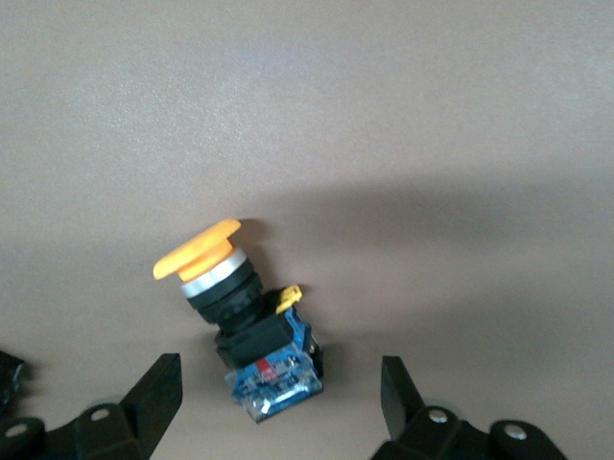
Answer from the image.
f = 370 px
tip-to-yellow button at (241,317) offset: Left 15 mm; up 30 mm; back 21 mm.
